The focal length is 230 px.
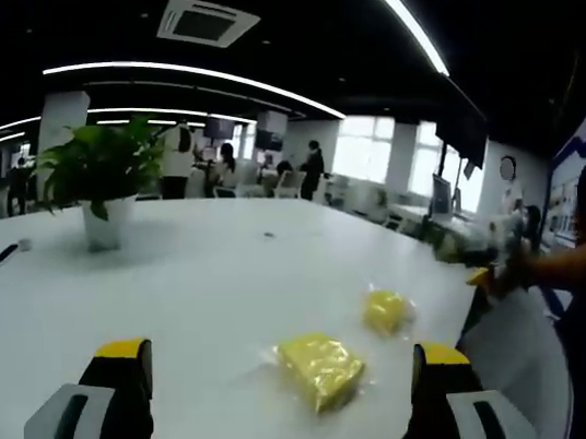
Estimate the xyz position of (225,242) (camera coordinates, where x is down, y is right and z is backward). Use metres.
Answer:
(0.062, -0.180, -0.601)

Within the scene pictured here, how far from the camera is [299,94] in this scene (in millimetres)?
4288

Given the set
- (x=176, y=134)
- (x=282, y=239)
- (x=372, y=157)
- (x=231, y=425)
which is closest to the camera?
(x=231, y=425)

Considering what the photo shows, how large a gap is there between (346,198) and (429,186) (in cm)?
179.6

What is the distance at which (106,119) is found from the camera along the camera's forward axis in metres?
3.958

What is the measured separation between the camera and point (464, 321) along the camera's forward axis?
37.6 centimetres

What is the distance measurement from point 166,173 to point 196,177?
0.593 metres

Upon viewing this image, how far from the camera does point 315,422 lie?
0.169 metres

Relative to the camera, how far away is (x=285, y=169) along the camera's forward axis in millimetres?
3159

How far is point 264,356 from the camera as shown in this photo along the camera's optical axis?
0.256m

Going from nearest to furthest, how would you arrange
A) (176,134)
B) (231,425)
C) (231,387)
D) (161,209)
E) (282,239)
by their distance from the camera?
(231,425) < (231,387) < (282,239) < (161,209) < (176,134)

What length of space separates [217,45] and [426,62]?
107.59 inches

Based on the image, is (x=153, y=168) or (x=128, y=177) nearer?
(x=128, y=177)

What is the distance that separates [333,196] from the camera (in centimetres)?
470.5

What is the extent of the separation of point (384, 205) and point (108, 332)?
194.67 inches

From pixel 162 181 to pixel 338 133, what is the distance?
4.461 meters

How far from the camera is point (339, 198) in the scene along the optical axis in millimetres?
4776

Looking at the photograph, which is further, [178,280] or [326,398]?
[178,280]

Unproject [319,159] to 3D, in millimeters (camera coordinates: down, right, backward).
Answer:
(-988, 447, -3741)

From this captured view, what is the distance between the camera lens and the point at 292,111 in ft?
20.109

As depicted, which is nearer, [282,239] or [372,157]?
[282,239]

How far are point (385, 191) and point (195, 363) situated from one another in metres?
4.951

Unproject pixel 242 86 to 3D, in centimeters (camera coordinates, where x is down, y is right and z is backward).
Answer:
(-312.9, -114.7, -468.7)
